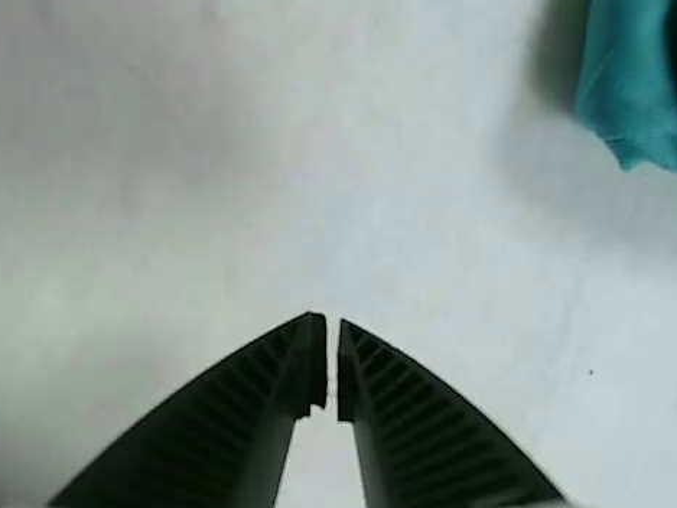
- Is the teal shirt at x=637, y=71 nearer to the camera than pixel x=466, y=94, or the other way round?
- The teal shirt at x=637, y=71, it seems.
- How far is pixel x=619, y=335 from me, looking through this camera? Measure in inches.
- Roughly 7.2 inches.
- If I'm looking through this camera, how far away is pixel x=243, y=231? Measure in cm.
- Depth: 17.3 centimetres.
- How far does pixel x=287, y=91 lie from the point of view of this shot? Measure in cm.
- About 16.8 centimetres.
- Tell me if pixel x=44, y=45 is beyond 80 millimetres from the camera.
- yes
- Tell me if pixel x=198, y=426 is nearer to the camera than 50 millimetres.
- no
